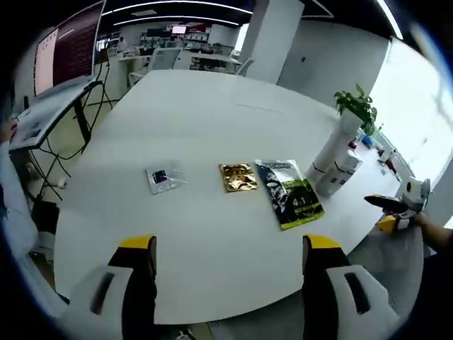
Input: Would you mind estimating how wide the gold sachet @ x=238, y=176 is?
Output: 2.6 in
Input: Measure how far the small silver sachet @ x=166, y=178 and the white table @ x=212, y=127 are from each other.
Output: 7.7 in
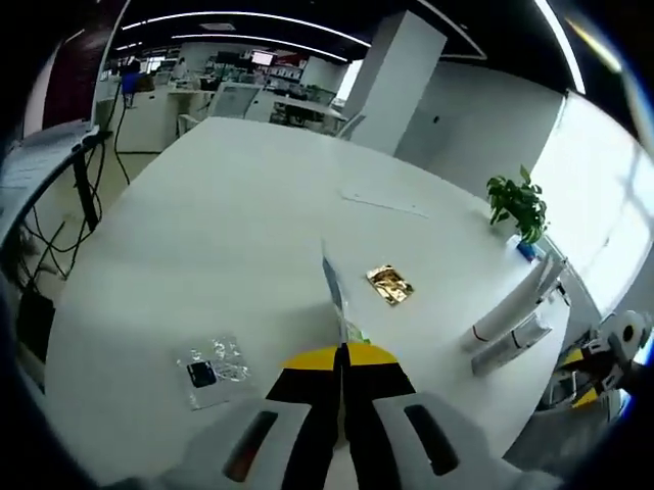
Input: Would you mind estimating how wide the small gold foil packet @ x=389, y=284 is?
Output: 2.5 in
Input: Measure how far the small gold foil packet @ x=389, y=284 and the round white desk @ x=205, y=234 are from each other.
Output: 10.6 in
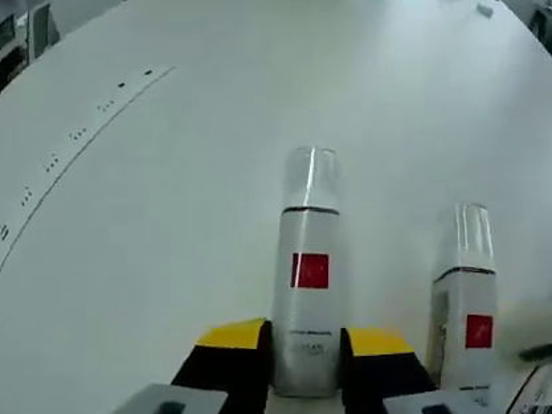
Input: Would you mind estimating how wide the white spray bottle @ x=306, y=281 is?
Output: 1.1 in
Input: Measure how far the white tabletop @ x=205, y=122 and the white spray bottle @ x=306, y=281 are from each other.
Output: 6.2 in
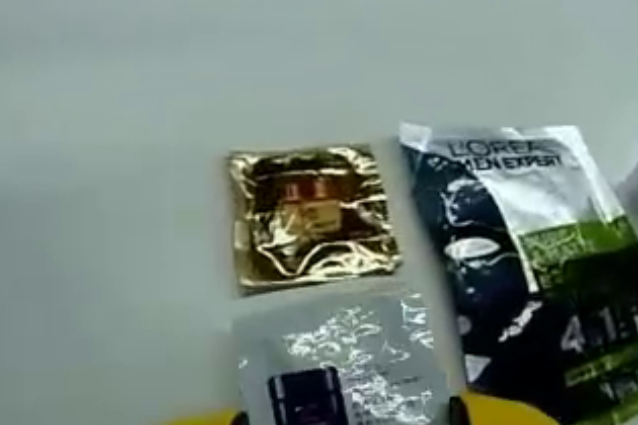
Input: Measure how far the blue square @ x=310, y=405 and the white round table @ x=94, y=86 are from each other.
Output: 7.5 in
